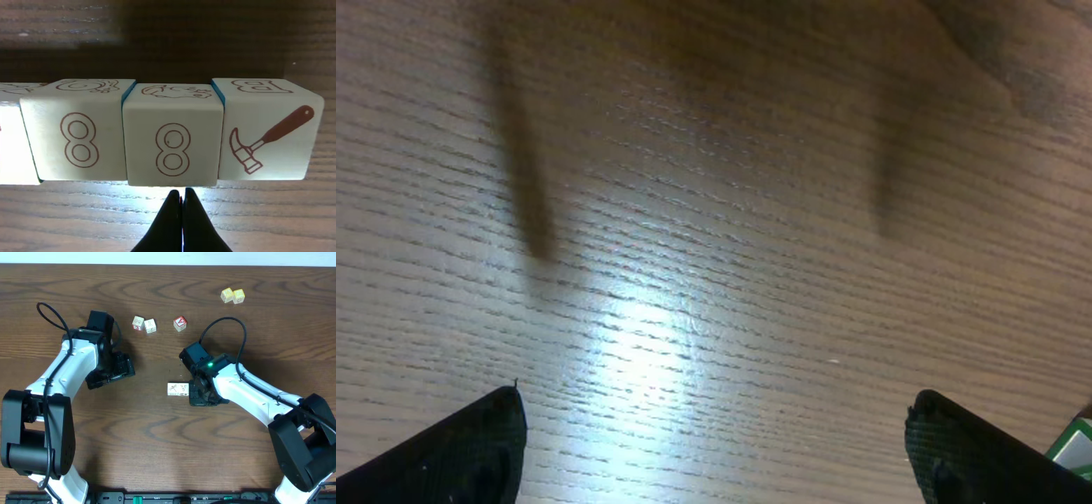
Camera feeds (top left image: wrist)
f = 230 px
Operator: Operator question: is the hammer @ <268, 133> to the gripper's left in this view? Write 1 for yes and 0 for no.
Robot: 0
